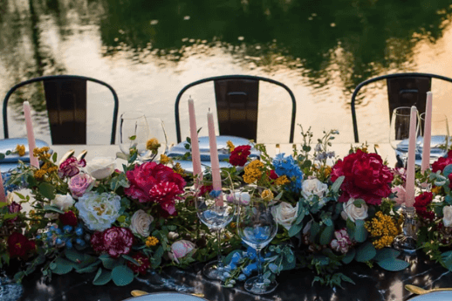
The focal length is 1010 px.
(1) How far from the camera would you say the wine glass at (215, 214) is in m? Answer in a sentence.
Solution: It's roughly 2.07 m from the lens.
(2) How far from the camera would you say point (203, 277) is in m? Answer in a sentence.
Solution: It's roughly 2.11 m from the lens.
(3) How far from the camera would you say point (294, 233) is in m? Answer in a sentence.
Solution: It's roughly 2.05 m from the lens.
